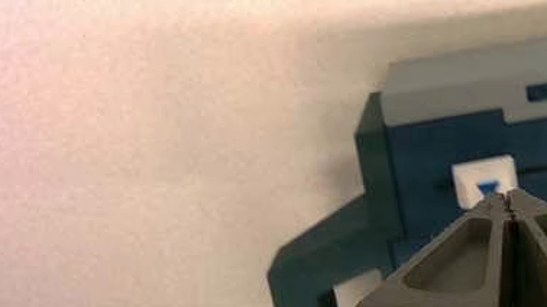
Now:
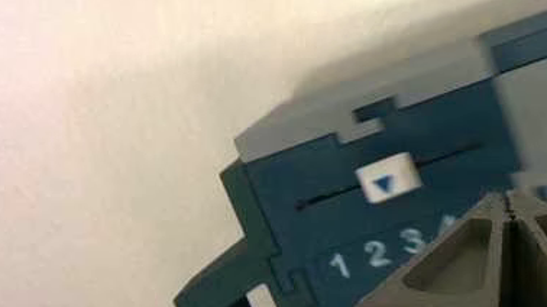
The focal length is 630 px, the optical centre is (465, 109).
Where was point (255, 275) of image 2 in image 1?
[365, 260]
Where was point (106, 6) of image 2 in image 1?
out of view
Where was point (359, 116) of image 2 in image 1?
[530, 95]
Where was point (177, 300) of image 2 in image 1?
[271, 273]
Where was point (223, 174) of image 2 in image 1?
[355, 138]
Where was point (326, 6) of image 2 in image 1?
out of view
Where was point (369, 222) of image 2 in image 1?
hidden
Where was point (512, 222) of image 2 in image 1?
on the gripper
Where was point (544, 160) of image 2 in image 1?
out of view
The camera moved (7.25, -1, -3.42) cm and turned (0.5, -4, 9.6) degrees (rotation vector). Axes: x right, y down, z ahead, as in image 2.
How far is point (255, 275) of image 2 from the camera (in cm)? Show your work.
Match in image 1: (365, 260)
Lens distortion: small
With the camera's turn undone = (365, 260) rotated by (-0.5, 4, -9.6) degrees = (436, 276)
Disparity in x = 436 - 255 = 181 px
Pixels from centre = 436 - 465 = -29 px
Depth = (focal length * move right - pixels from centre * move ahead) / disparity = (630 * 7.25 - (-29) * (-3.42)) / 181 = (4567.5 - 99.18) / 181 = 4468.32 / 181 = 24.7 cm
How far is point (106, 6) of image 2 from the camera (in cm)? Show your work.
Match in image 1: out of view, so can't triangulate
Estimated depth ≈ 30.5 cm
